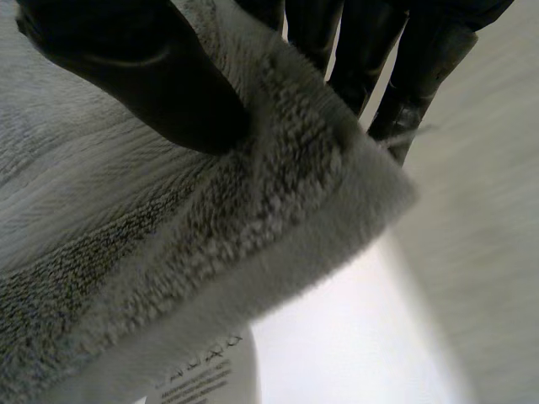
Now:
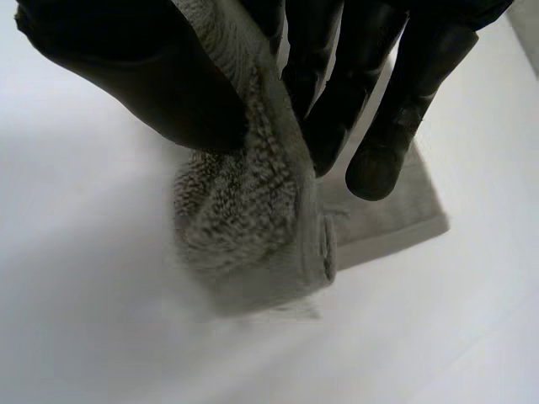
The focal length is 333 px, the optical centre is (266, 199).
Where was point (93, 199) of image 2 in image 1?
out of view
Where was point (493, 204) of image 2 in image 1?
[311, 367]
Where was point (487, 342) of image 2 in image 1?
out of view
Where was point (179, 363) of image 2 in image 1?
out of view
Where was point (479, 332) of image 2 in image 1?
out of view
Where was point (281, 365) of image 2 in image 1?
out of view
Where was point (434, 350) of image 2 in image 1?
out of view
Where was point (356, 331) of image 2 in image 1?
out of view
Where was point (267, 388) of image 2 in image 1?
out of view
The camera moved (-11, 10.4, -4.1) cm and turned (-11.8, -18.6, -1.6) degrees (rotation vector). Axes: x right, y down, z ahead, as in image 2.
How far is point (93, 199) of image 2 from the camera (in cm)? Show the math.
Same point in image 1: out of view, so can't triangulate
Estimated depth ≈ 21.7 cm
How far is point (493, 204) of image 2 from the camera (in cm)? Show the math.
Same point in image 1: (311, 367)
Lens distortion: small
Corrected for the turn = (311, 367) rotated by (11.8, 18.6, 1.6) degrees = (418, 302)
Disparity in y = 302 - 204 = 98 px
Pixels from centre = 302 - 199 = 103 px
Depth = (focal length · move down - pixels from centre · move ahead) / disparity = (333 · 10.4 - 103 · (-4.1)) / 98 = (3463.2 - (-422.3)) / 98 = 3885.5 / 98 = 39.6 cm
